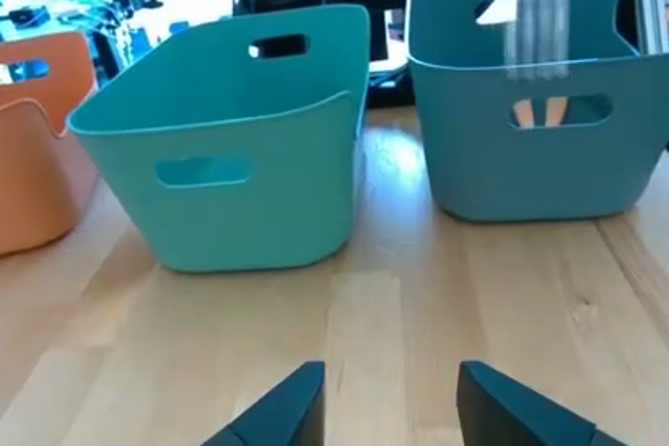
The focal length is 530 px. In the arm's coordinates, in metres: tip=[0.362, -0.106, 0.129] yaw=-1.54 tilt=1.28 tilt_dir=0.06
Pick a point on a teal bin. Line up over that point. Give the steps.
Teal bin: pixel (240, 139)
Spot straight below the gripper: below the image
Offset right in the image ~ -0.070 m
Offset up in the image ~ 0.217 m
Image right, in the arm's axes = (cos(yaw), sin(yaw)) = (cos(-1.54), sin(-1.54)) = (0.031, -1.000)
Image up, in the arm's axes = (-sin(yaw), cos(yaw)) = (1.000, 0.031)
Move = offset right * image right + offset up * image up = -0.070 * (0.031, -1.000) + 0.217 * (1.000, 0.031) = (0.215, 0.077) m
Target = tip + move = (0.362, -0.106) + (0.215, 0.077) = (0.577, -0.029) m
Distance to move = sqrt(0.215**2 + 0.077**2) = 0.228 m
Lined up already (within 0.02 m)? 0.228 >= 0.02, so no
